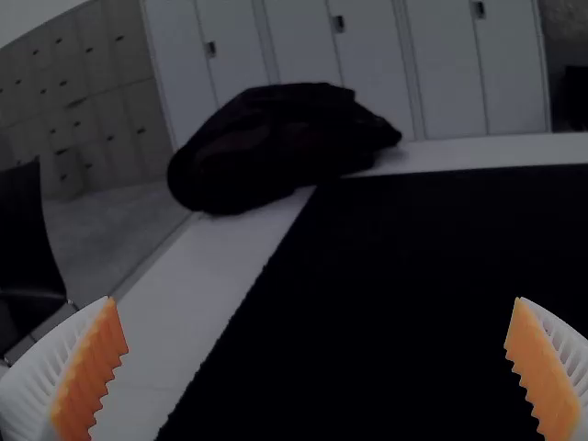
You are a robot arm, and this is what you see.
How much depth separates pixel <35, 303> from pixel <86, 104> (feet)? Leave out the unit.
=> 7.5
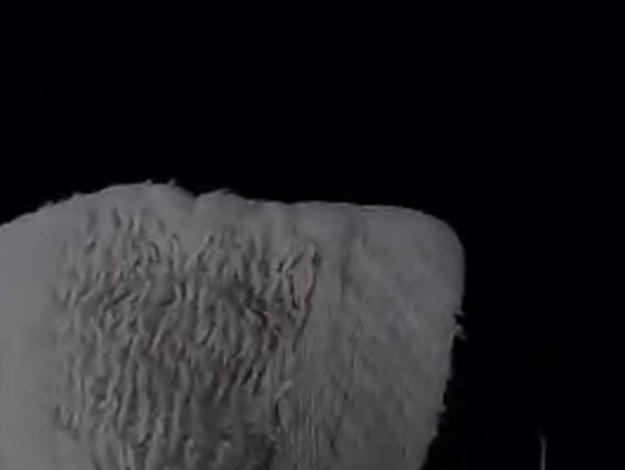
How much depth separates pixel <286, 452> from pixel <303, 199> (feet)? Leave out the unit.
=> 0.2
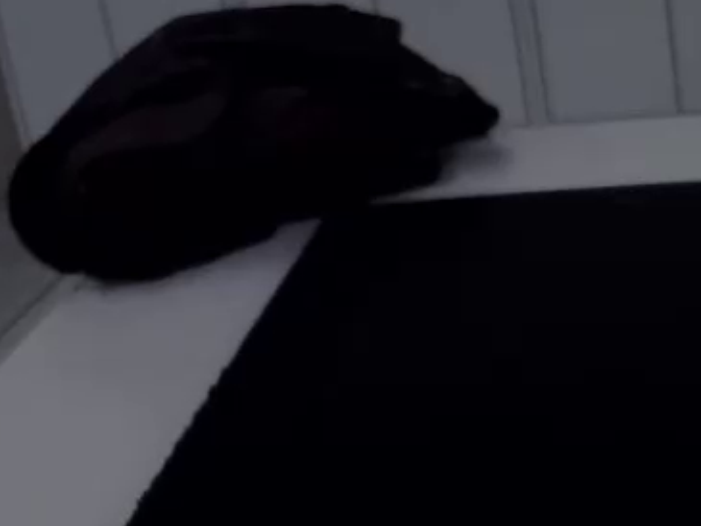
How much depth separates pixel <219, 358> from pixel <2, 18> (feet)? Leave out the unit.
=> 9.2
